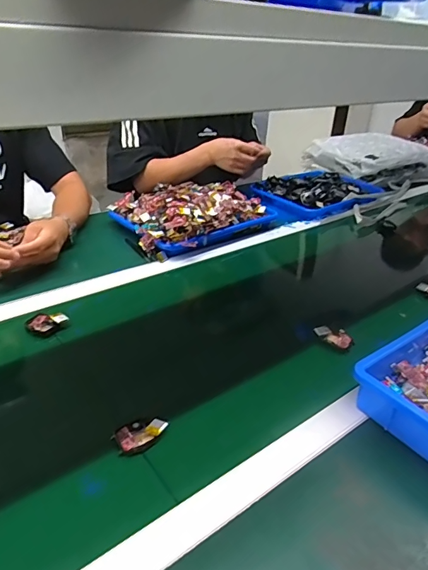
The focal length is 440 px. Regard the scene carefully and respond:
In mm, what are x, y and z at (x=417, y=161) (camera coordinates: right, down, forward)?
(631, -384, 1361)

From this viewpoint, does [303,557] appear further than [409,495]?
No

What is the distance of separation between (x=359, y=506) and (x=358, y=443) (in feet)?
0.247

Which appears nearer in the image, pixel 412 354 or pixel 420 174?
pixel 412 354

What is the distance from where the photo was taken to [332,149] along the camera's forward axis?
1.373 m

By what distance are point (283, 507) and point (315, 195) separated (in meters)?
0.878

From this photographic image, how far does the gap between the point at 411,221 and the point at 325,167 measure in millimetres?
615

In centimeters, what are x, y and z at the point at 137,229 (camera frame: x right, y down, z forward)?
(-15.2, -11.0, 87.8)

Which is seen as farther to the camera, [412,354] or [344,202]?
[344,202]

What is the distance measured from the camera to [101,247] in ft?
2.931

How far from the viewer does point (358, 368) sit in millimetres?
523

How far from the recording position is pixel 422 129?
65.33 inches

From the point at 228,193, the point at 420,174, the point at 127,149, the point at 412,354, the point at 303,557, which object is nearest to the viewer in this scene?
the point at 303,557

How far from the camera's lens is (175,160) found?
3.648 feet

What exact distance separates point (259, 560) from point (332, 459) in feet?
0.459

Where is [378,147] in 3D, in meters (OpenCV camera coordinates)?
(0.503, -0.420, 1.343)

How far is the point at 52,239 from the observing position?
0.765 meters

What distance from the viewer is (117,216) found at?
3.112 ft

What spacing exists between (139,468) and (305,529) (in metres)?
0.176

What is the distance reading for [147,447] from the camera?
18.97 inches

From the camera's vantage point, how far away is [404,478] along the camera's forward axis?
48.3 centimetres

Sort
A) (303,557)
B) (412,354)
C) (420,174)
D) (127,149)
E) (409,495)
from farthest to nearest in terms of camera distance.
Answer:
(420,174) > (127,149) > (412,354) > (409,495) > (303,557)

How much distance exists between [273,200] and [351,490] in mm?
802
